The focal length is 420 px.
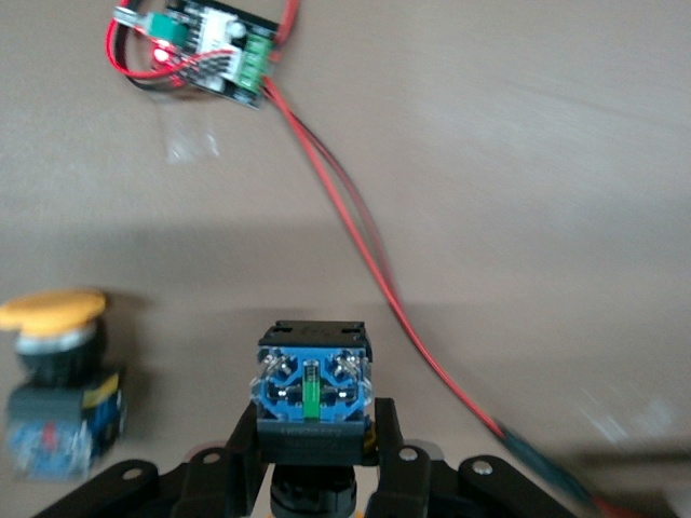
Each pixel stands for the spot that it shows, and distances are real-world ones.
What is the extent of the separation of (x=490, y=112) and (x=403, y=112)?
0.125ft

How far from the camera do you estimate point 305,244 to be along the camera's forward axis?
19.3cm

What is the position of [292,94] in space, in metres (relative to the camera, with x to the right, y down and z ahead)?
(-0.025, -0.074, 0.183)

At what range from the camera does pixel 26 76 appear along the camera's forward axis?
18.5 cm

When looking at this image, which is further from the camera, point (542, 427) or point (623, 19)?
point (542, 427)

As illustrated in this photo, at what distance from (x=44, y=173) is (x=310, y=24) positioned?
139 mm

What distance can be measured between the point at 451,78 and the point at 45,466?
251mm

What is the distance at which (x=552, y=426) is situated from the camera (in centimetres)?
20.3

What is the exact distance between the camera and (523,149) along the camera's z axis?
0.18 metres

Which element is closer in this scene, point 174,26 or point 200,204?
point 174,26

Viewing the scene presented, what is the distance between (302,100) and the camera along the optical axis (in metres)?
0.18

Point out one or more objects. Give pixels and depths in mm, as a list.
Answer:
- yellow-capped button (57, 379): 184 mm

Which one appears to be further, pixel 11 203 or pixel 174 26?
pixel 11 203

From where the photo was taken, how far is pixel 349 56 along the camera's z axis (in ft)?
0.59

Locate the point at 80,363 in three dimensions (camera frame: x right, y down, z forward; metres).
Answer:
(-0.121, 0.045, 0.187)

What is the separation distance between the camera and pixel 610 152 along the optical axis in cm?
18.3

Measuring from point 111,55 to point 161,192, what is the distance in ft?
0.19

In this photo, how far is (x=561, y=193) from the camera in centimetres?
18.7
